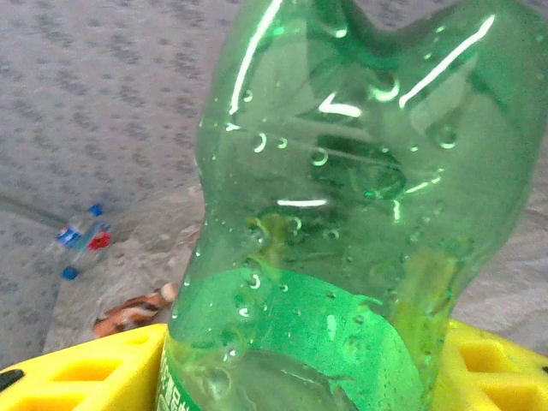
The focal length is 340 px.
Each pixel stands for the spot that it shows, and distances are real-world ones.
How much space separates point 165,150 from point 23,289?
498 mm

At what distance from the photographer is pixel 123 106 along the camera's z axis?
0.562m

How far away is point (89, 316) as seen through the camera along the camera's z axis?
0.714 meters

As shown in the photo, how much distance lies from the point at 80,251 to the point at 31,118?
12.61 inches

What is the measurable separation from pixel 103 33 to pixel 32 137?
298 mm

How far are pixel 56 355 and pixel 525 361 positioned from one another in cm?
9.5

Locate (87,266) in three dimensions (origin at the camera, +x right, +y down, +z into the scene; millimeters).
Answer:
(-447, 145, 792)

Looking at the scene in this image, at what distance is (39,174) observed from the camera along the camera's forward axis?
718 mm

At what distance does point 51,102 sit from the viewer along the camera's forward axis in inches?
21.60

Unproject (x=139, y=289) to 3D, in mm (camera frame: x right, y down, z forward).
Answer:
(-276, 170, 675)

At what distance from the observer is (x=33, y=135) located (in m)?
0.615

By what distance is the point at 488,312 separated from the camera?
1.263 ft

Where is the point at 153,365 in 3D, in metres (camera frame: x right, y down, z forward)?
(-0.026, 0.034, 0.071)

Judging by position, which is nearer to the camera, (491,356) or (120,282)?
(491,356)

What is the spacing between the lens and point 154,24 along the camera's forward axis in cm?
44.1

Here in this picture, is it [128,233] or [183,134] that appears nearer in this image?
[183,134]

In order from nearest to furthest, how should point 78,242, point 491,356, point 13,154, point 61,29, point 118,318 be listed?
point 491,356, point 61,29, point 118,318, point 13,154, point 78,242

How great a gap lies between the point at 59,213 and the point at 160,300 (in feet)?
1.562

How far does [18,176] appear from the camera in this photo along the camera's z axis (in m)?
0.724

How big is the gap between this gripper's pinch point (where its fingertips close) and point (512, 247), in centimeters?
42.0

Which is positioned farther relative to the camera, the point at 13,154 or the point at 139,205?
the point at 139,205

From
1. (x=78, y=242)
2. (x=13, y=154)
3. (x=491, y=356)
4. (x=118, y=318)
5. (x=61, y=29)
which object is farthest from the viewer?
(x=78, y=242)

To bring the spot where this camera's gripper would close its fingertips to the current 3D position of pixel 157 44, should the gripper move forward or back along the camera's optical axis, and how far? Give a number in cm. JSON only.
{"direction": "forward", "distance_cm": 37.2}

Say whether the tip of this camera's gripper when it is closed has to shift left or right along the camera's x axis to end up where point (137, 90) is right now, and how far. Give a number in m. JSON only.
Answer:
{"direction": "left", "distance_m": 0.222}

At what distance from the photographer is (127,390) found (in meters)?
0.060

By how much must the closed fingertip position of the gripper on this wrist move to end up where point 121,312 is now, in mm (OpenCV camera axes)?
(-276, 156, 500)

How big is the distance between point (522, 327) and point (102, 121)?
68.3 centimetres
